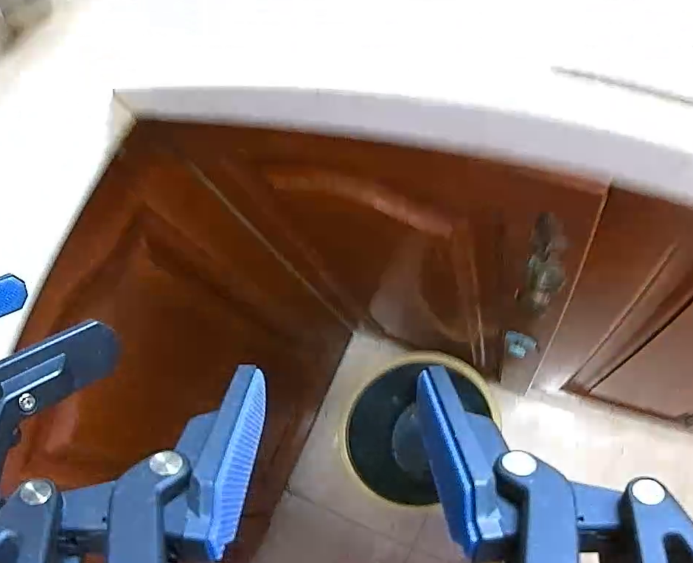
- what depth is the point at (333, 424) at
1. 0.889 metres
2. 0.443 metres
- 1. 0.889 metres
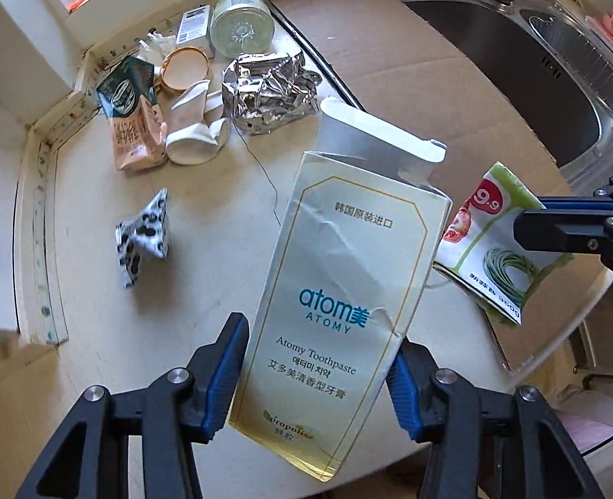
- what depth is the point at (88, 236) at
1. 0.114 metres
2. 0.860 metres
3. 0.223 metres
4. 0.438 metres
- 3. 0.223 metres
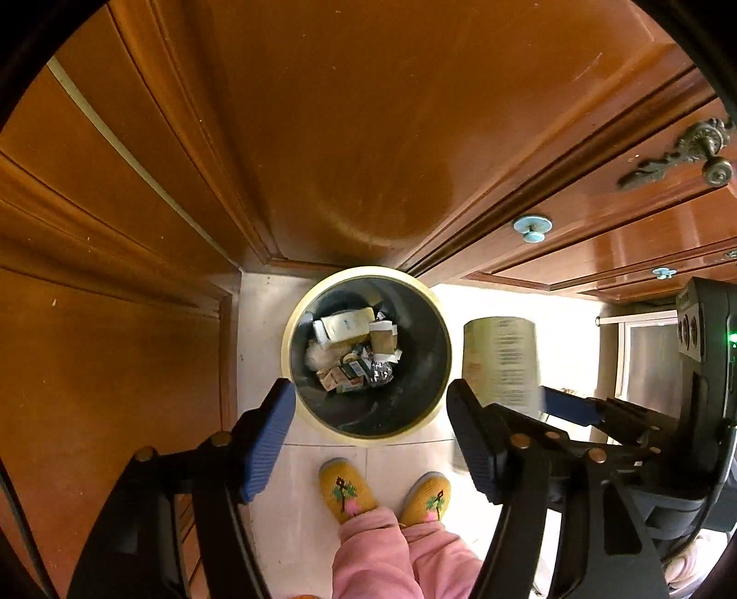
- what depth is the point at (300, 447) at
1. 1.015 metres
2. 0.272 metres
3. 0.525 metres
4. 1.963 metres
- 3. 0.525 metres
